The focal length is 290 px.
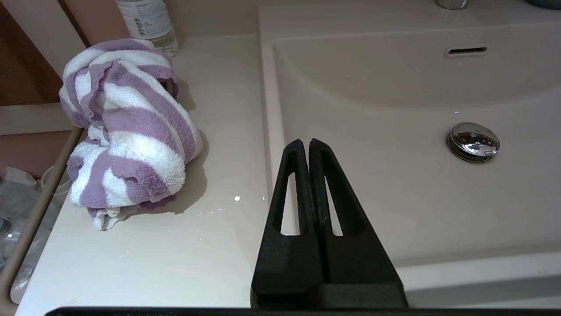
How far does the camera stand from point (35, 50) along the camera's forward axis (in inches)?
20.76

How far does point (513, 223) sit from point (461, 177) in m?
0.073

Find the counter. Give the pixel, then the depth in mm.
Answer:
(154, 245), 263 mm

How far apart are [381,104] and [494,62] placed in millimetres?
179

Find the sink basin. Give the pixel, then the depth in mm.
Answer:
(395,96), 447 mm

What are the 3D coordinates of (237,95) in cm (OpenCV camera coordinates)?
(-6.2, -9.6, 41.1)

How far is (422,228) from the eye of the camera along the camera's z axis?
1.031 feet

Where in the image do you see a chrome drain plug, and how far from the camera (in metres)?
(474, 141), 0.389 metres

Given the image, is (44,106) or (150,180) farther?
(44,106)

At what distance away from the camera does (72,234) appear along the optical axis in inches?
10.51

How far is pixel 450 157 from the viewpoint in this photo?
0.385 metres

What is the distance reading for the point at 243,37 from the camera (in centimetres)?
51.5

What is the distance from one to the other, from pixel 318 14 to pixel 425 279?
391 mm

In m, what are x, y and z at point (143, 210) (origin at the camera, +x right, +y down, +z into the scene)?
(-0.137, 0.049, 0.286)

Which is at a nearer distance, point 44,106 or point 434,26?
point 434,26

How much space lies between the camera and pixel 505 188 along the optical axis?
35.4cm

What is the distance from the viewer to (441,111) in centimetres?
43.8

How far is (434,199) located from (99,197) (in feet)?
1.162

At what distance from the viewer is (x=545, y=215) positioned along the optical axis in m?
0.330

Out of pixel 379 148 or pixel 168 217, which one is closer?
pixel 168 217
